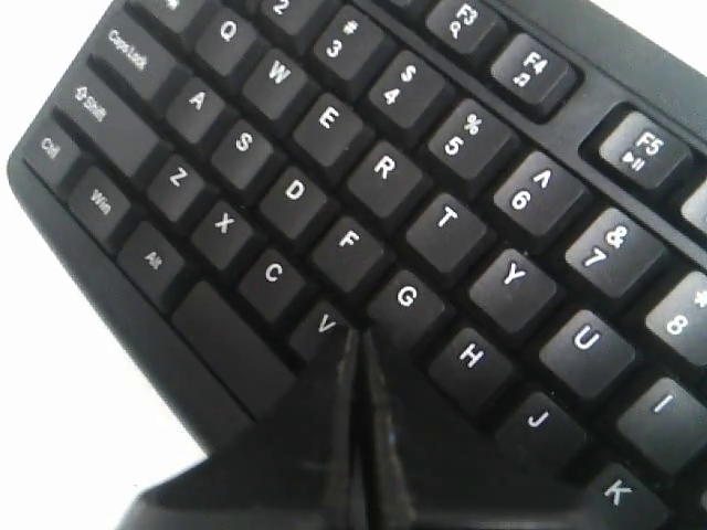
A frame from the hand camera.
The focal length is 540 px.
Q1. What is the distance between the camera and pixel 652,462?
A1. ~10.8 cm

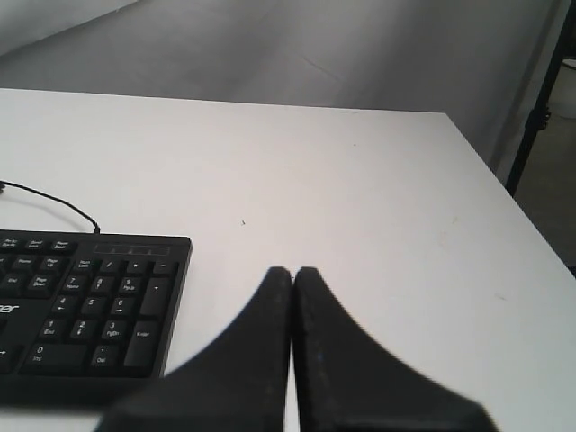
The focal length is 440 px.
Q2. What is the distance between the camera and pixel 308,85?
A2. ~91.5 cm

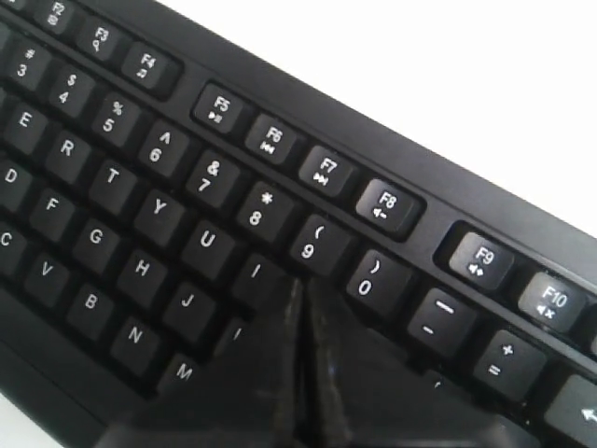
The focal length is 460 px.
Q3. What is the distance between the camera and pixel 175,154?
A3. ~14.4 cm

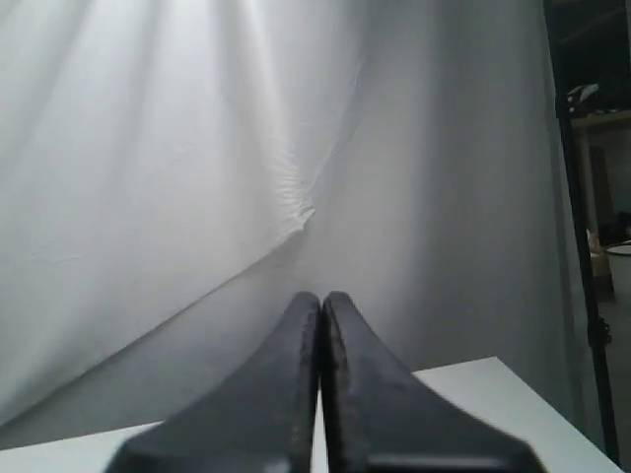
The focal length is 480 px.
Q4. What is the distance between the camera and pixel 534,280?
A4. ~99.2 cm

